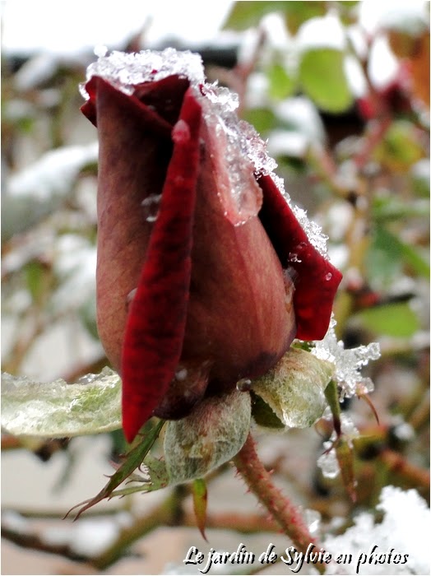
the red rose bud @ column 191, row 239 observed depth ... 4 in
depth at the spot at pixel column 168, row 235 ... 4 in
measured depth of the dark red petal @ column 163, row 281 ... 4 in
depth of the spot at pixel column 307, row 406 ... 4 in
